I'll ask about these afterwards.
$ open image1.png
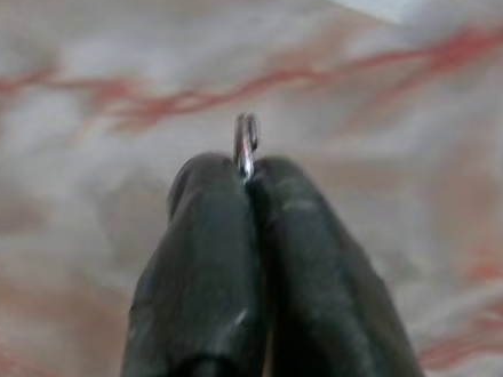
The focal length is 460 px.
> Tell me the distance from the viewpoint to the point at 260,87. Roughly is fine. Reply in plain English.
18 cm, roughly.
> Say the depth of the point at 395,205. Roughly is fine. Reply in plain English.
I'd say 21 cm.
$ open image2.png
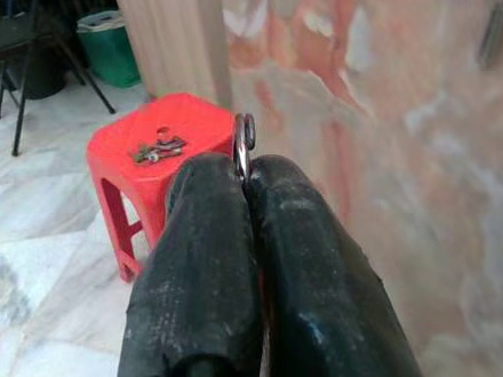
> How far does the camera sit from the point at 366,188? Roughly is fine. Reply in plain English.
Somewhere near 31 cm.
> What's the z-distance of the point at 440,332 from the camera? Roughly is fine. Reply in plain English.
Around 30 cm.
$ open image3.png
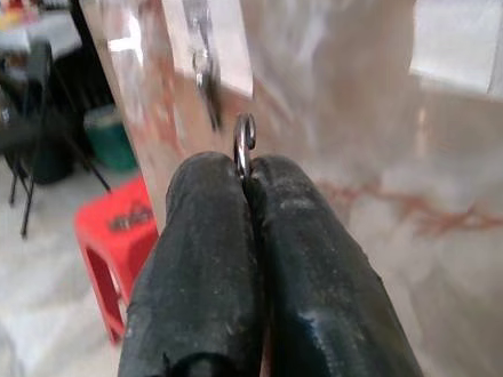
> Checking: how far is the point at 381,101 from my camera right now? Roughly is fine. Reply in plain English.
About 22 cm.
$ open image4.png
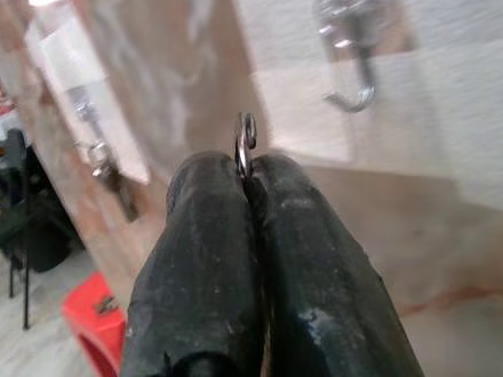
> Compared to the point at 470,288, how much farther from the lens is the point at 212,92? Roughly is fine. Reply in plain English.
It's 5 cm farther away.
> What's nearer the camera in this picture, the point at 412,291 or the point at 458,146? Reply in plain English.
Should be the point at 458,146.
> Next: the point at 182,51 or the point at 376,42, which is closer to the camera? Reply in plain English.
Should be the point at 376,42.
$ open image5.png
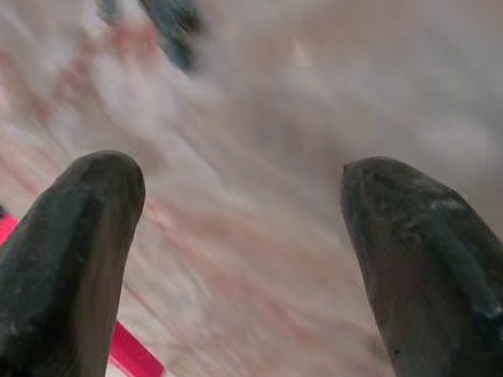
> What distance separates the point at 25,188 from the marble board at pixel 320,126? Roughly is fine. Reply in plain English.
Somewhere around 36 cm.
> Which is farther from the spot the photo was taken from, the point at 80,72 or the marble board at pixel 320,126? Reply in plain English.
Probably the point at 80,72.
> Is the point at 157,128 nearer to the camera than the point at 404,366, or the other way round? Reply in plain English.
The point at 404,366 is closer to the camera.
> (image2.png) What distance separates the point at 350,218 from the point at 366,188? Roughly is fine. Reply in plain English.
roughly 3 cm
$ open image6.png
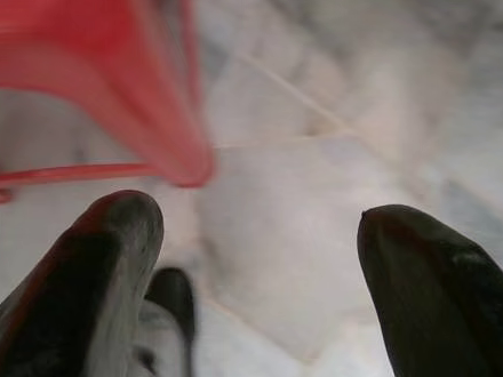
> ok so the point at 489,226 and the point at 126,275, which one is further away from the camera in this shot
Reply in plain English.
The point at 489,226, it's more distant.
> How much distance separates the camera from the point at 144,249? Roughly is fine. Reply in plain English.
Depth: 9 cm.
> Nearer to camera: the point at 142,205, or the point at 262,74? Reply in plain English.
The point at 142,205.
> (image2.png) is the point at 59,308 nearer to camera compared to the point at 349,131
Nope
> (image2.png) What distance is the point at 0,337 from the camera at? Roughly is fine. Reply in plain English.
Somewhere near 113 cm.
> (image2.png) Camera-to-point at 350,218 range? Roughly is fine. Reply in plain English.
33 cm from the camera.
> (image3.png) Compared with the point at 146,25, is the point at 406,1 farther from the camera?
Nope
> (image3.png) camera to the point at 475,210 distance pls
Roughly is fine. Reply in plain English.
Estimated at 20 cm.
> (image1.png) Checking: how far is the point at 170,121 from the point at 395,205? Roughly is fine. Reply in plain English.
My estimate is 11 cm.
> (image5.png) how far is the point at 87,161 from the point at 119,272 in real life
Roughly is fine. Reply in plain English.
That's roughly 2 cm.
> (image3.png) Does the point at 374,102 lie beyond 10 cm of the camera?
Yep
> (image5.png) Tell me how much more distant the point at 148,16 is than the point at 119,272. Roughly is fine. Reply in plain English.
My estimate is 9 cm.
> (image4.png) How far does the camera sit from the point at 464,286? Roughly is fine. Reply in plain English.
I'd say 13 cm.
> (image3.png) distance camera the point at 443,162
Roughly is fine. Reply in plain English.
21 cm or so.
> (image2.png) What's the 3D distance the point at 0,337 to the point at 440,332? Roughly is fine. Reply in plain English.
About 116 cm.
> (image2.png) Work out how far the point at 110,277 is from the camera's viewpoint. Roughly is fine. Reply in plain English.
That's 123 cm.
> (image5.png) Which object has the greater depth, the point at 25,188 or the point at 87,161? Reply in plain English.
The point at 25,188.
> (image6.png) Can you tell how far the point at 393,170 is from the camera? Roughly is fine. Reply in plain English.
67 cm, roughly.
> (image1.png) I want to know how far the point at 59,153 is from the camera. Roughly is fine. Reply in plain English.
Close to 19 cm.
